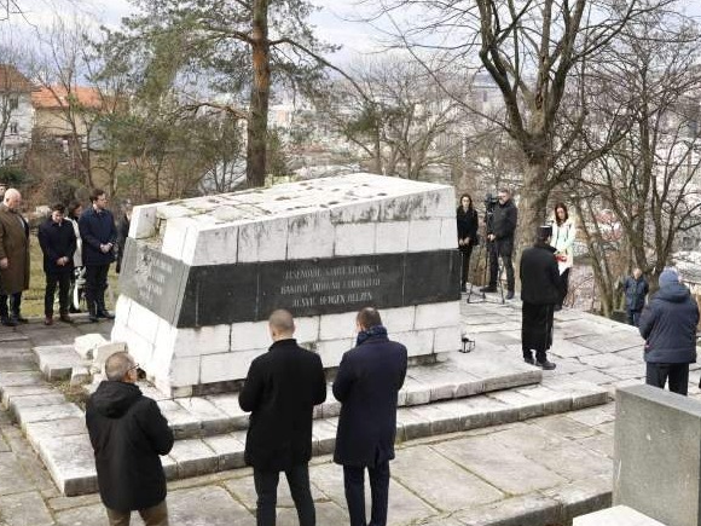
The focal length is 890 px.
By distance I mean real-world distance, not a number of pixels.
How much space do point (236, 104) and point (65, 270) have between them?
694cm

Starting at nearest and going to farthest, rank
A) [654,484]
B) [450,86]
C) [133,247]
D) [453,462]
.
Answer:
[654,484], [453,462], [133,247], [450,86]

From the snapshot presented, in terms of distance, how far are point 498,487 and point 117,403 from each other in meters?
3.38

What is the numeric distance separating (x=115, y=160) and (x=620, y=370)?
1094 cm

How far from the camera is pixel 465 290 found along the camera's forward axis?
49.4 feet

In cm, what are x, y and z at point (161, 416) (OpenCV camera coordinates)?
(-102, 83, 486)

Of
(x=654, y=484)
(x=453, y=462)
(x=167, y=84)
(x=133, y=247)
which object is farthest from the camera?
(x=167, y=84)

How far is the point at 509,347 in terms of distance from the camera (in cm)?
1124

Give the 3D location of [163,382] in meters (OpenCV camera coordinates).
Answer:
(-1.67, 1.07, 8.06)

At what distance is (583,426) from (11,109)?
115 feet

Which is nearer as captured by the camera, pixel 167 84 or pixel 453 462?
pixel 453 462

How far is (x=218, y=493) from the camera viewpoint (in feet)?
21.8

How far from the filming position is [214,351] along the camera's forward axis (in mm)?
8091

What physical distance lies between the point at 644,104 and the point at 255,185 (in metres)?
8.16

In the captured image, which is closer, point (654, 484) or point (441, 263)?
point (654, 484)

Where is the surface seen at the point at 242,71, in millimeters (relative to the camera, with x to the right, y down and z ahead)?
(-2037, -3601, 16713)

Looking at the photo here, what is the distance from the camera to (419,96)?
33.4 m

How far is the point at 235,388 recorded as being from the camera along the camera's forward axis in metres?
8.31

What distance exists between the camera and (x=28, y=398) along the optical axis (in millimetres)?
8197

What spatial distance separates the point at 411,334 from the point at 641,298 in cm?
545

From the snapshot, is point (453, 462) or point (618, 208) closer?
point (453, 462)

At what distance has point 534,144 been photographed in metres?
17.3

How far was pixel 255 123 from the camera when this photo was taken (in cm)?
1659
